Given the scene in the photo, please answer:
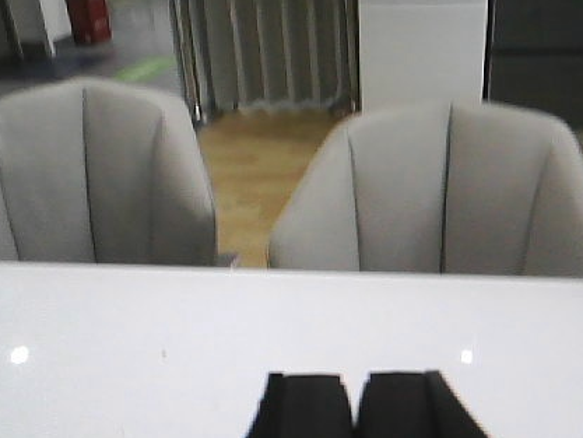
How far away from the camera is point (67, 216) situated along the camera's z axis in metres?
1.25

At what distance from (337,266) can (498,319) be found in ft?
0.99

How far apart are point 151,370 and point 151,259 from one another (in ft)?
1.64

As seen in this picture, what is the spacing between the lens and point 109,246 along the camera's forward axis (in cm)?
125.6

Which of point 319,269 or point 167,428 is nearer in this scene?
point 167,428

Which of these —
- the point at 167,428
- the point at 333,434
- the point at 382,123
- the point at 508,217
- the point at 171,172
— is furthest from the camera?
the point at 171,172

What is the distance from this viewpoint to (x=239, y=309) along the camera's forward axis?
0.82m

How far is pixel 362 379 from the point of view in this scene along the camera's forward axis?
0.69 m

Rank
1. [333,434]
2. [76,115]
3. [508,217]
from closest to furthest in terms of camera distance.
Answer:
[333,434] < [508,217] < [76,115]

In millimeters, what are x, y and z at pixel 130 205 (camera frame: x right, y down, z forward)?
(-275, -24, 1214)

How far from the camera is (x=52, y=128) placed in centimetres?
122.9

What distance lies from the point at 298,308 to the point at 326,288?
53mm

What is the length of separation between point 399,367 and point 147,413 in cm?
25.3

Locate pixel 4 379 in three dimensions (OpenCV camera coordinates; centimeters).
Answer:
(-29.5, 16.7, 73.8)

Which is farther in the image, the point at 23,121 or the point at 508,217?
the point at 23,121

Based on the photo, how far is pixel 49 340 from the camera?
0.80m

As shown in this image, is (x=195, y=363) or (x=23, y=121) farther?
(x=23, y=121)

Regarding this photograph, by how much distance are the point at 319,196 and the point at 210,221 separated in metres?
0.20

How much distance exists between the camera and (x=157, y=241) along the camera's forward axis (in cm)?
118.9

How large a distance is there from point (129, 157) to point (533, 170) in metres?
0.66

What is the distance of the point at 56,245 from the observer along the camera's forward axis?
1.26 metres

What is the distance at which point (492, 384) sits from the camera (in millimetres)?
668

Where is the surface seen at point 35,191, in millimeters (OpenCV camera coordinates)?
(-439, -47, 1235)
